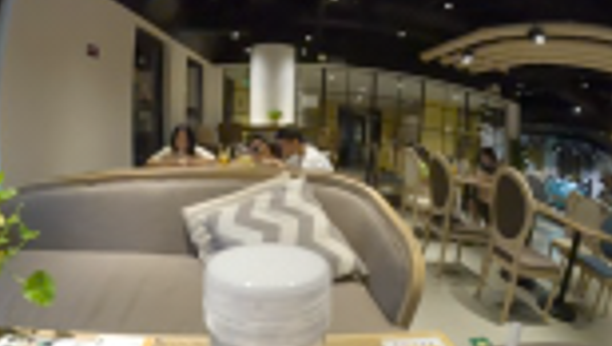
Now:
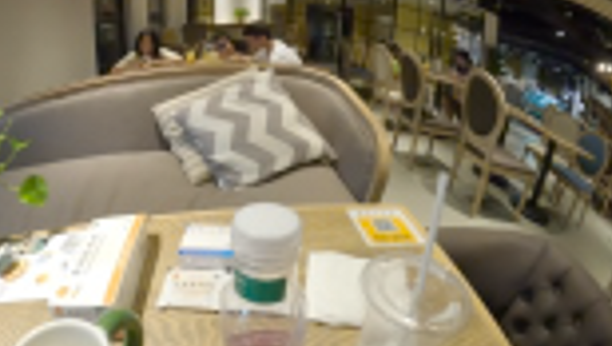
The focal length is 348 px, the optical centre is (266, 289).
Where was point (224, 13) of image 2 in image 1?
[259, 114]
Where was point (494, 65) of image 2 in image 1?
[518, 158]
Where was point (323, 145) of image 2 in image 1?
[355, 260]
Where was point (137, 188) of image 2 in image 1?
[159, 294]
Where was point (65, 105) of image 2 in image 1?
[94, 193]
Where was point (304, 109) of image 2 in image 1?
[335, 220]
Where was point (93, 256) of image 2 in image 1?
out of view
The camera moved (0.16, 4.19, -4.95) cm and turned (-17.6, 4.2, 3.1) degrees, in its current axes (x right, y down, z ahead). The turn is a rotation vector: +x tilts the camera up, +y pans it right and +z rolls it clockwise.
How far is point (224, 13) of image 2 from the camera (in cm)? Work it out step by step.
Match in image 1: (259, 114)
Lens distortion: too large to triangulate
Depth ≈ 353.7 cm
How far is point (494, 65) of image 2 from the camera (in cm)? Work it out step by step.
Match in image 1: (518, 158)
Lens distortion: too large to triangulate
Depth ≈ 386.4 cm
